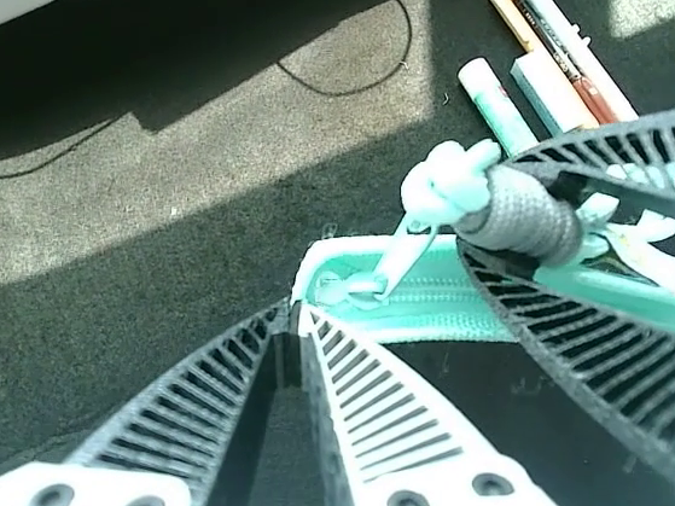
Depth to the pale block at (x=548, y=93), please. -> 12.5 inches
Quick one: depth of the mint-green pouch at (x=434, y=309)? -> 8.2 inches
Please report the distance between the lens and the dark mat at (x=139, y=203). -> 13.2 inches
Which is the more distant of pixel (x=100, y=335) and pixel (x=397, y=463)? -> Pixel (x=100, y=335)
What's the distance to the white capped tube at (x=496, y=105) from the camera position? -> 12.4 inches
